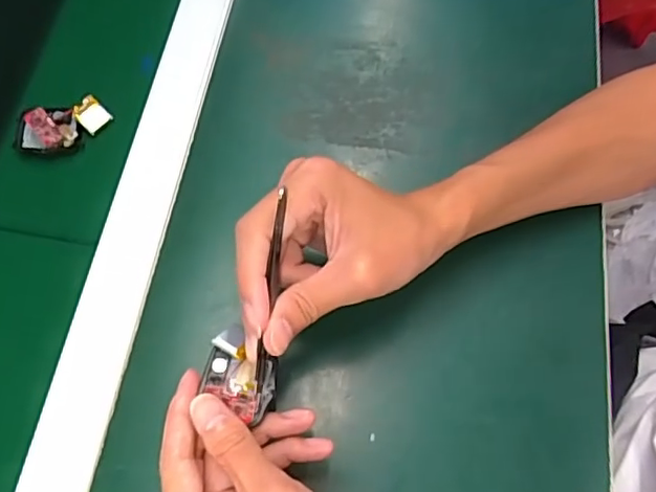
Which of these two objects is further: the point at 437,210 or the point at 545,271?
the point at 545,271

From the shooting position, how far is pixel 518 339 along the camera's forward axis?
39.2cm

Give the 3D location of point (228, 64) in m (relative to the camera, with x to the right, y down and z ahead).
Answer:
(-0.074, -0.137, 0.461)

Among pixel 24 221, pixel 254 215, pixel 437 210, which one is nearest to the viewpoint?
pixel 254 215

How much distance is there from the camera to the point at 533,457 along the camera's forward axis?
0.361 meters

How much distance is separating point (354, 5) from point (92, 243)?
28.4 centimetres

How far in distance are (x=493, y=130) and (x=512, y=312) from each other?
142 millimetres

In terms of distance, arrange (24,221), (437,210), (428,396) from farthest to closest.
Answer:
(24,221), (428,396), (437,210)

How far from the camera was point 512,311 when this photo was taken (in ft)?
1.316

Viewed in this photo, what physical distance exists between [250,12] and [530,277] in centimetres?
29.6

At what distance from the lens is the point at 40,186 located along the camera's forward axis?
0.430 m

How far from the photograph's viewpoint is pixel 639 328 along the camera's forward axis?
50.0 cm

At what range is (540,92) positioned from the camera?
470 mm

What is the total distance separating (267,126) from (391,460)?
0.246m

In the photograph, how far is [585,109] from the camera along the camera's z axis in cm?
40.0

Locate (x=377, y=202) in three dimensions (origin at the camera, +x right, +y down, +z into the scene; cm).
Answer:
(2.6, -2.3, 32.5)

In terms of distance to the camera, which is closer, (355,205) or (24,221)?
(355,205)

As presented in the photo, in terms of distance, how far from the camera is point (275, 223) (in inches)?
11.85

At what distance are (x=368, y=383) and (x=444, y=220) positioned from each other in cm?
11.8

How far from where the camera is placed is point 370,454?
365 mm

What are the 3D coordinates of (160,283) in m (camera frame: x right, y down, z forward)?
(-0.108, 0.024, 0.397)

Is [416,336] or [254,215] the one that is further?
[416,336]
